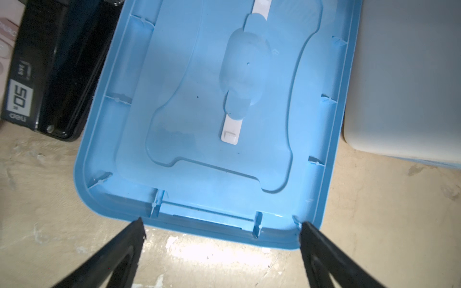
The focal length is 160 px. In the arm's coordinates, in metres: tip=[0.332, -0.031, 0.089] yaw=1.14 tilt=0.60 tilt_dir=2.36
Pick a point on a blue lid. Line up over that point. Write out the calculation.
Blue lid: pixel (205, 62)
Going straight down, the gripper lands at: (204, 200)
Gap right in the image ≈ 0.000 m
Gap up in the image ≈ 0.132 m
Image right, in the arm's axes = (cos(yaw), sin(yaw)) = (cos(1.14), sin(1.14)) = (0.418, 0.909)
Image up, in the arm's axes = (-sin(yaw), cos(yaw)) = (-0.909, 0.418)
Move = gap right · image right + gap up · image up = 0.000 · (0.418, 0.909) + 0.132 · (-0.909, 0.418) = (-0.120, 0.055) m
Goal = tip + move = (0.332, -0.031) + (-0.120, 0.055) = (0.212, 0.024) m
Distance to move = √((-0.120)² + 0.055²) = 0.132 m
Lined up to begin with (within 0.02 m)? 0.132 ≥ 0.02, so no
